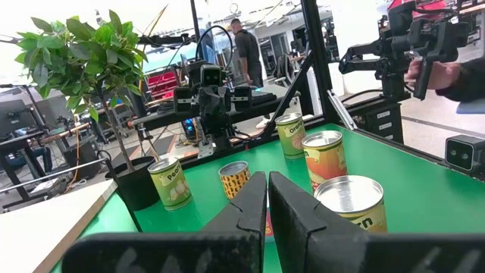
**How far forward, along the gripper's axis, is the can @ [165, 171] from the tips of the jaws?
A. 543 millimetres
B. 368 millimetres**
B.

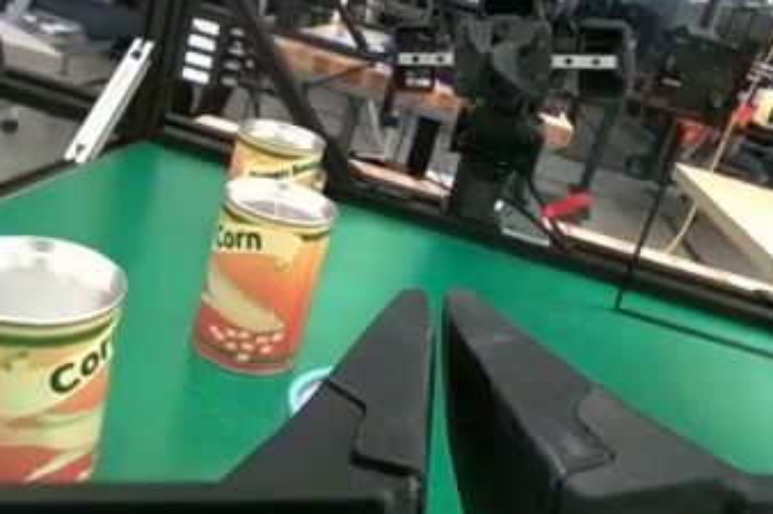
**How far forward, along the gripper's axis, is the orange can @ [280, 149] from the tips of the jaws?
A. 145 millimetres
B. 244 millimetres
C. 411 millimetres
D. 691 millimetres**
C.

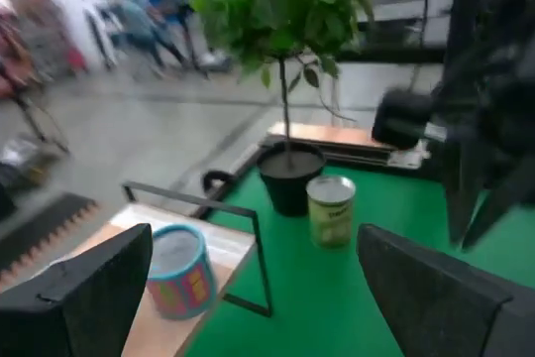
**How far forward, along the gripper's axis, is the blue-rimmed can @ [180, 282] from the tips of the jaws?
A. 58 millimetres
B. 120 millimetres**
B.

